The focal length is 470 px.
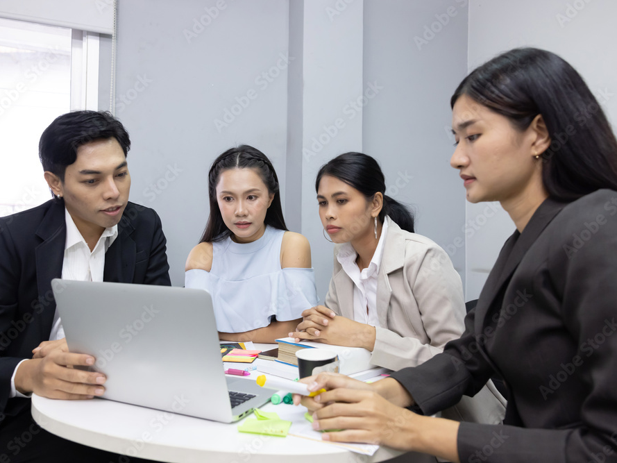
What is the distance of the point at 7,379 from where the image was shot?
125cm

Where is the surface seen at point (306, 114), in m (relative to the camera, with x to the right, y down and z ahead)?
(-0.01, -0.67, 2.69)

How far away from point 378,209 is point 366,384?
1.06 meters

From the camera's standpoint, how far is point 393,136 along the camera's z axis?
10.2 feet

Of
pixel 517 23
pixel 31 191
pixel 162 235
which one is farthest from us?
pixel 517 23

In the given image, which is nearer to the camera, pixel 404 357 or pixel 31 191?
pixel 404 357

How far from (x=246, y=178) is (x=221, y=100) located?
0.95m

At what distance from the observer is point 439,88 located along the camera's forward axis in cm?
323

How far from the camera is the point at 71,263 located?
1601 millimetres

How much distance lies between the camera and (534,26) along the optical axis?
2.75m

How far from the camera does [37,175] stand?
7.99ft

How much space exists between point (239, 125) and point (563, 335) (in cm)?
225

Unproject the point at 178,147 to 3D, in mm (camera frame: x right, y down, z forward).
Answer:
(-744, -478, 2654)

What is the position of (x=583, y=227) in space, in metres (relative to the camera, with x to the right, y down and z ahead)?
(0.49, -0.01, 0.86)

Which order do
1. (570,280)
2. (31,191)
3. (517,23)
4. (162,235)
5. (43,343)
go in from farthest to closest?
(517,23) → (31,191) → (162,235) → (43,343) → (570,280)

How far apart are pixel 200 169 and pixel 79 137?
1.16 meters

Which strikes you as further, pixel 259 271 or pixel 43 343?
pixel 259 271

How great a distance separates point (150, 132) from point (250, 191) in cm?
95

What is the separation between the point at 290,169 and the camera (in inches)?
112

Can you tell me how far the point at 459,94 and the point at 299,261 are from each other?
3.60 feet

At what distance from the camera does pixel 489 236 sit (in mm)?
3065

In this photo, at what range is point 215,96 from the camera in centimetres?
274

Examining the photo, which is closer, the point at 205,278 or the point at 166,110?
the point at 205,278
